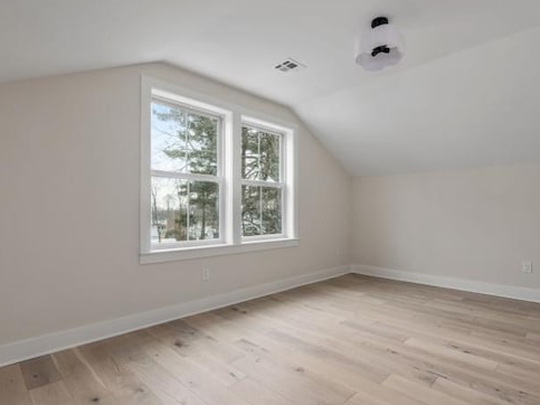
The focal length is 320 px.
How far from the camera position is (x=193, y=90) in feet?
10.7

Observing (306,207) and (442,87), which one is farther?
(306,207)

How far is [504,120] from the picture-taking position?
9.96 feet

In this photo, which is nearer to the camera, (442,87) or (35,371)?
(35,371)

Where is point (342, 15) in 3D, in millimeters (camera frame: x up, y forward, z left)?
(1291, 2164, -509)

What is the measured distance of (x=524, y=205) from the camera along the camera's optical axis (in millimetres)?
3406

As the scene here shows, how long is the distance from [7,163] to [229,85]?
205 cm

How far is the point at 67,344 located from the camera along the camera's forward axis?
2528 mm

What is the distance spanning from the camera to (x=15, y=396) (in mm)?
1927

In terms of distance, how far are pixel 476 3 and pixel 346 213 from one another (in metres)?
3.44

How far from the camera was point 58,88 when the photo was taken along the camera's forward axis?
8.35ft

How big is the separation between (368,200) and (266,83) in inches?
97.3

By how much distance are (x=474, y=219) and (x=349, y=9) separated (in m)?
3.03

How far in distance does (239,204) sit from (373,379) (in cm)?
225

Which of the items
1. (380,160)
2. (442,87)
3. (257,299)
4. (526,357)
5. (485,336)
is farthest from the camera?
(380,160)

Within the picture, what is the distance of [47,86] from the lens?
8.19 ft

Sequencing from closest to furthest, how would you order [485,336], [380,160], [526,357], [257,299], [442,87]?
[526,357], [485,336], [442,87], [257,299], [380,160]

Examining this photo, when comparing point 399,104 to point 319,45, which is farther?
point 399,104

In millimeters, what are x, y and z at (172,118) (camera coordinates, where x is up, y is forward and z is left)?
(847, 3322, 954)

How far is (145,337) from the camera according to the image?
2.70 metres

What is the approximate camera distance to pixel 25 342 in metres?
2.39

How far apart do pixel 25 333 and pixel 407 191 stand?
4.30m

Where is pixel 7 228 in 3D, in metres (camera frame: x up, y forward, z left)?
(-0.17, 2.34, 1.74)
